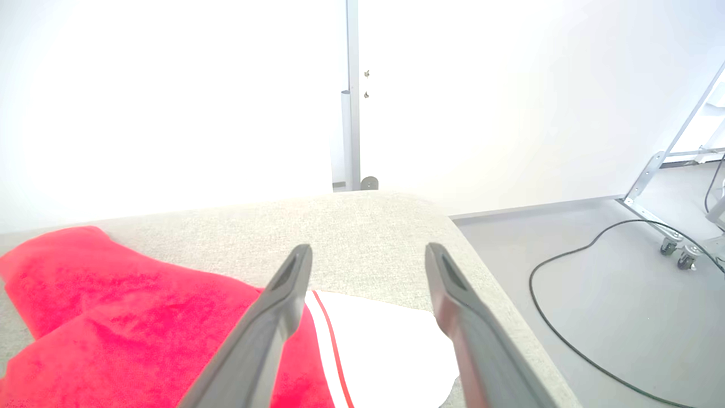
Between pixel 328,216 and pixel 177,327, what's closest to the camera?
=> pixel 177,327
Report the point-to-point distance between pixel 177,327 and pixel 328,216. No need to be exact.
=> approx. 0.22 m
